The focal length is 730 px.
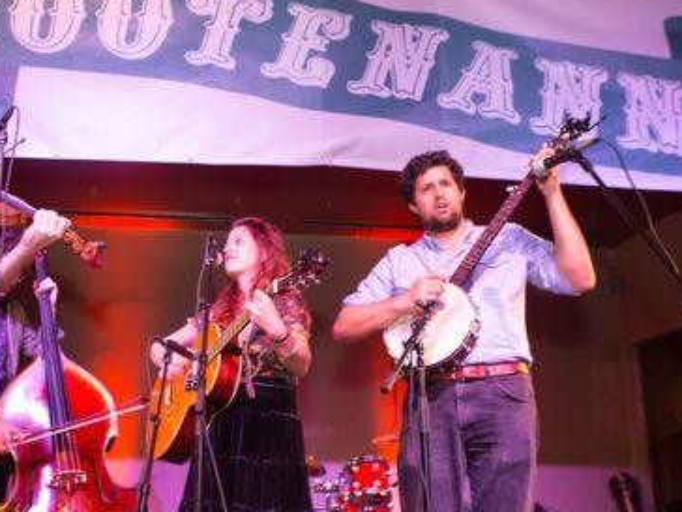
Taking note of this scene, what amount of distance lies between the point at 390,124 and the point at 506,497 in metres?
2.11

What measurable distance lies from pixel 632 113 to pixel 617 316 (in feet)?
15.5

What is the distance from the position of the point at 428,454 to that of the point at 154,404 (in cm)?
147

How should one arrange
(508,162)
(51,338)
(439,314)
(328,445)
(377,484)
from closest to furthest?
(439,314)
(51,338)
(508,162)
(377,484)
(328,445)

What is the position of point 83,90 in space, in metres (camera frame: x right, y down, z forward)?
(-1.35, -0.87, 3.76)

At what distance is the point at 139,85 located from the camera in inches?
151

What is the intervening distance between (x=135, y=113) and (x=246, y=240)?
1.01 m

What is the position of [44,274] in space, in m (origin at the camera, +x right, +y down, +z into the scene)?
(-1.56, 0.10, 3.70)

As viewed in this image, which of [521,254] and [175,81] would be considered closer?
[521,254]

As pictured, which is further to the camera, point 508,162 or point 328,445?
point 328,445

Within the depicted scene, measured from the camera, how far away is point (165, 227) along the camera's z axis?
762 cm

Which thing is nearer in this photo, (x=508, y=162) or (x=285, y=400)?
(x=285, y=400)

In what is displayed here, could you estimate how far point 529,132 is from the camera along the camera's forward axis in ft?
13.8

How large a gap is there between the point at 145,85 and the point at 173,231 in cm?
396

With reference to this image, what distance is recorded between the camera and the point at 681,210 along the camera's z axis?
7434 mm

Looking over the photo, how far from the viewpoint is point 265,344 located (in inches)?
119

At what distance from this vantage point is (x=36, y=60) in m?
3.77

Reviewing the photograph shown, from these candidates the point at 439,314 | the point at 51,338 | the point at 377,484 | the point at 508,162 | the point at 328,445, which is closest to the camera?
the point at 439,314

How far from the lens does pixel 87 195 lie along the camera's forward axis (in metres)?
6.80

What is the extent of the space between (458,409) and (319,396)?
4.87m

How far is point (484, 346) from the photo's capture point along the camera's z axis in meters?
2.83

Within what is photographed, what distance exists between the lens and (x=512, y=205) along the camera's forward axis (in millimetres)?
2956

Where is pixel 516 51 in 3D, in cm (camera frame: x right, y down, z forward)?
(98, -116, 435)
